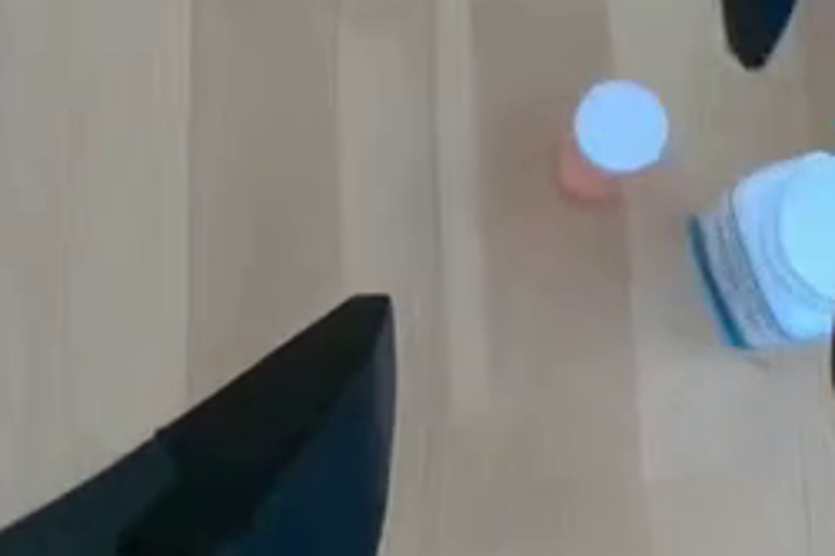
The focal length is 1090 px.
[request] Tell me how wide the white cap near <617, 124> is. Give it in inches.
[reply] 1.0 inches
